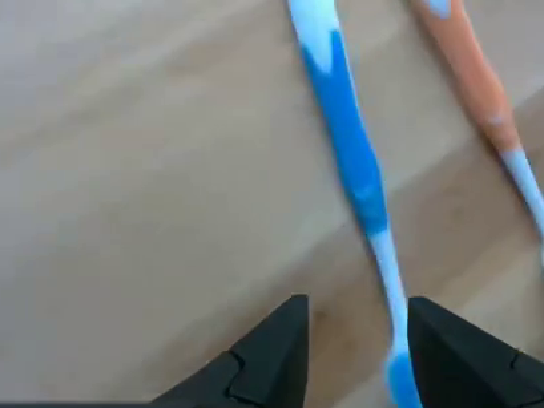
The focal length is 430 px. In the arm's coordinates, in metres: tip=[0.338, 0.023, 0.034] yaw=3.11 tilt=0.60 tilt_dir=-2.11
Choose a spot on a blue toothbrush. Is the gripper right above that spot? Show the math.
Blue toothbrush: at (355, 200)
Going straight down, the gripper lands at: (326, 317)
Gap right in the image: about 0.009 m
Gap up in the image: about 0.035 m
Image right, in the arm's axes = (cos(yaw), sin(yaw)) = (cos(3.11), sin(3.11)) = (-1.000, 0.032)
Image up, in the arm's axes = (-sin(yaw), cos(yaw)) = (-0.032, -1.000)
Move = gap right * image right + gap up * image up = 0.009 * (-1.000, 0.032) + 0.035 * (-0.032, -1.000) = (-0.010, -0.035) m
New position = tip + move = (0.338, 0.023) + (-0.010, -0.035) = (0.328, -0.012) m
Length of the move = sqrt((-0.010)^2 + (-0.035)^2) = 0.036 m
Lined up (within 0.02 m)? 0.036 >= 0.02, so no
